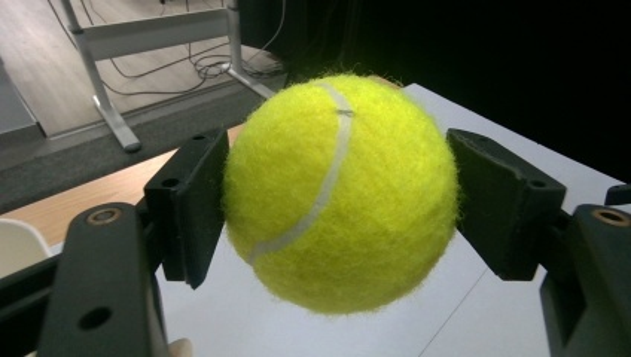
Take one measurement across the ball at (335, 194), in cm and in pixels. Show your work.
Actual span ≈ 6.7 cm
Edge pixels: (223, 194), (456, 194)
Span in pixels = 456 − 223 = 233 px
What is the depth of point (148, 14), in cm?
286.7
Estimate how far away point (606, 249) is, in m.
0.060
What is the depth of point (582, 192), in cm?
45.4
